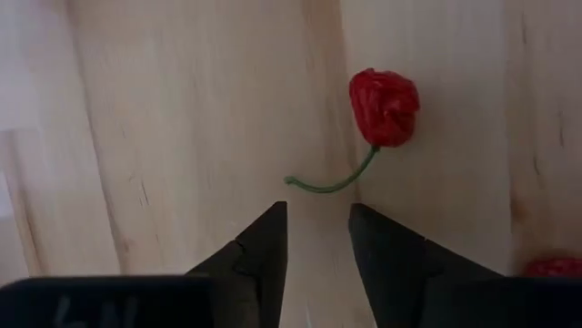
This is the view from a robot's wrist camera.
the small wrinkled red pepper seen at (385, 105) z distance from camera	9.4 cm
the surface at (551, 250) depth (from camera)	9.6 cm
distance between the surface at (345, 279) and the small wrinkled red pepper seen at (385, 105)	7.2 cm
